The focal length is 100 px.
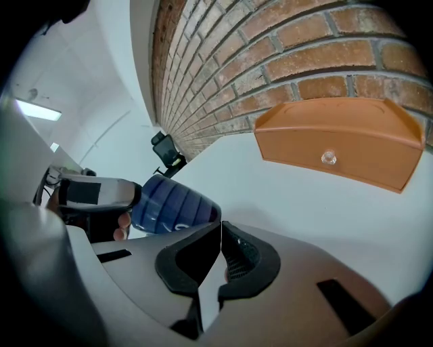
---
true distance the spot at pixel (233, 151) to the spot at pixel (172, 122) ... 1091 mm
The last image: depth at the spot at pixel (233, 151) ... 314 mm
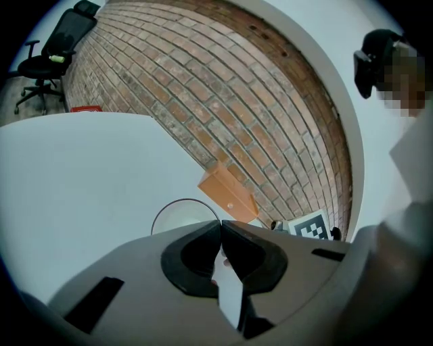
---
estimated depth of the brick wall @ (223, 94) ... 329 mm
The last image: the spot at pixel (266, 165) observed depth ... 416 mm
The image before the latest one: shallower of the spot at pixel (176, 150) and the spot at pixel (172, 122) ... The spot at pixel (172, 122)
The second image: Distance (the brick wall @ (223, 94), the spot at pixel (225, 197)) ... 375 mm
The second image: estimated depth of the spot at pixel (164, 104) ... 350 mm
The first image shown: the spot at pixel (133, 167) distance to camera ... 2067 mm
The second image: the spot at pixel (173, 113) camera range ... 363 mm
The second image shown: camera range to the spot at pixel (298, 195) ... 457 mm
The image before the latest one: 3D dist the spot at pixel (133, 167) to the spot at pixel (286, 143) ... 2968 mm
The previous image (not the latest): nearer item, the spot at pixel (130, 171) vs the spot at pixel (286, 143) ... The spot at pixel (286, 143)
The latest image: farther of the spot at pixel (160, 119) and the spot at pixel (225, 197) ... The spot at pixel (160, 119)
